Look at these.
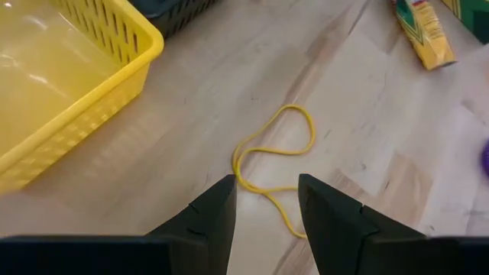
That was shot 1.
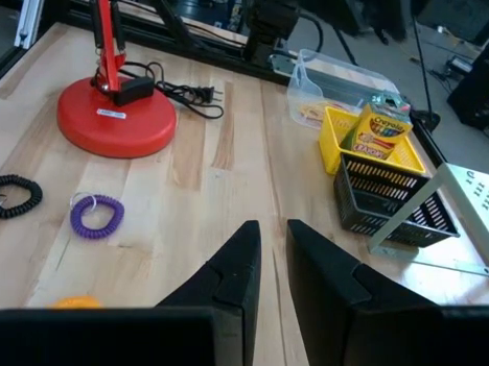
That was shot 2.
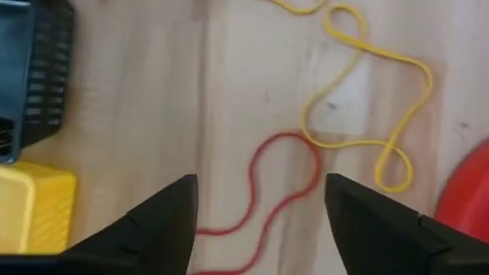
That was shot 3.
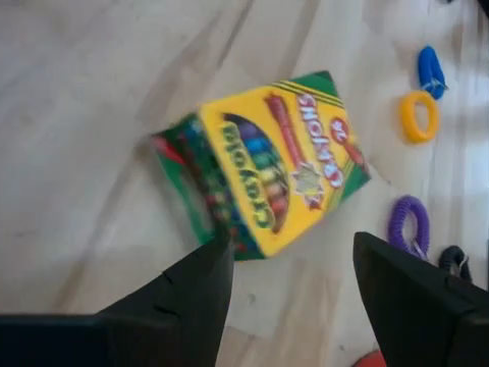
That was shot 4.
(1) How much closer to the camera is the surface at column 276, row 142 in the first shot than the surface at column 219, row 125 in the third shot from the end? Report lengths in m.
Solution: 0.346 meters.
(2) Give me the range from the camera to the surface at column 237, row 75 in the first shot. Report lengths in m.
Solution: 0.178 meters.
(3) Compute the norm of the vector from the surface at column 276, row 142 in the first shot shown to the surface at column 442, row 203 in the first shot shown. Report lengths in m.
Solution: 0.154 meters.
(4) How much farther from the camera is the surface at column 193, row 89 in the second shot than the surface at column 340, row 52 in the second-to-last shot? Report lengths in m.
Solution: 0.348 meters.
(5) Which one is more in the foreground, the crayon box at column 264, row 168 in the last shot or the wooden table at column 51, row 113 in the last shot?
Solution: The wooden table.
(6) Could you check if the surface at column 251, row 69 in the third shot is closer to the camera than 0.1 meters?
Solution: No.
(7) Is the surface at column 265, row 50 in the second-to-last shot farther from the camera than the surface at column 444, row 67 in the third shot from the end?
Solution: No.
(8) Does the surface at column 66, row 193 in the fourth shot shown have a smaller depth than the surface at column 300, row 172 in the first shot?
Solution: Yes.
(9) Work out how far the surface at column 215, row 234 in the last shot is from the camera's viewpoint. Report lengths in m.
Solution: 0.154 meters.
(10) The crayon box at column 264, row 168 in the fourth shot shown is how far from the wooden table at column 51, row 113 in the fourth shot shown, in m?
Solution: 0.087 meters.
